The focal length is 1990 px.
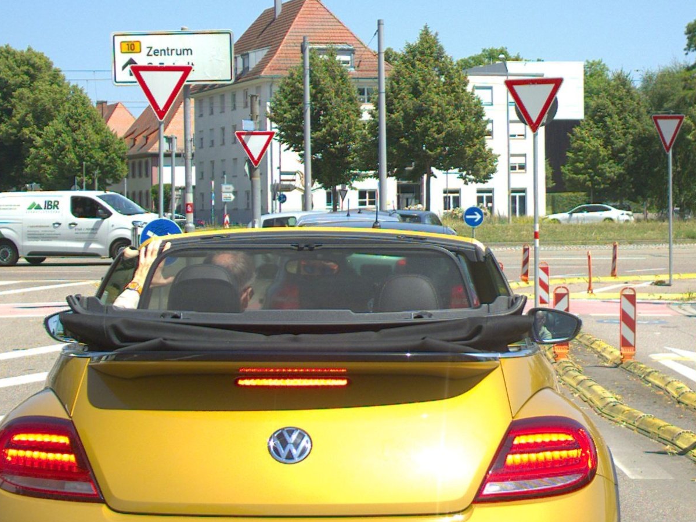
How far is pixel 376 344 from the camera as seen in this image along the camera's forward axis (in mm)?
5372

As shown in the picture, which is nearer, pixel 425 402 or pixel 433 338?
pixel 425 402

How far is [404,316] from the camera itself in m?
6.29

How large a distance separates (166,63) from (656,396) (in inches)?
608

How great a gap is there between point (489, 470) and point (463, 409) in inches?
8.3

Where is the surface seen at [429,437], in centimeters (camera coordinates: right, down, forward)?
(21, 45, 506)

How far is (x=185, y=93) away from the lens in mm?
26243

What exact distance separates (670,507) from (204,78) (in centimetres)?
1677

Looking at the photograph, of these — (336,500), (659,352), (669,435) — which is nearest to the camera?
(336,500)

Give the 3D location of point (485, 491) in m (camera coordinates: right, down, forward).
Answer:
(0.34, 0.57, 4.96)

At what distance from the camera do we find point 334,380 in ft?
16.6

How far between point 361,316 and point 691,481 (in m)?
5.39

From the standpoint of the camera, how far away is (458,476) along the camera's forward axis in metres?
5.01

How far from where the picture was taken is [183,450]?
505cm

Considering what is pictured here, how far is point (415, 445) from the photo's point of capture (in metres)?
5.04

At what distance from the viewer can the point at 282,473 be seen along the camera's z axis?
480 cm

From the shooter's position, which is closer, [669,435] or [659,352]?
[669,435]

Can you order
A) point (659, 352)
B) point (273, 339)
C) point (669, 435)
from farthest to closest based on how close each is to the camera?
point (659, 352)
point (669, 435)
point (273, 339)

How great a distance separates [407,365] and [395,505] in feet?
1.63

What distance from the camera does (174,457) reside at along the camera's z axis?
5.14m

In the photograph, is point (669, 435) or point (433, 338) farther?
point (669, 435)

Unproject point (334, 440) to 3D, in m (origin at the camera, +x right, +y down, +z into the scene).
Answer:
(-0.03, 0.45, 5.03)

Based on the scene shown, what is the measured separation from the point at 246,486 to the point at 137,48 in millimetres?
25730
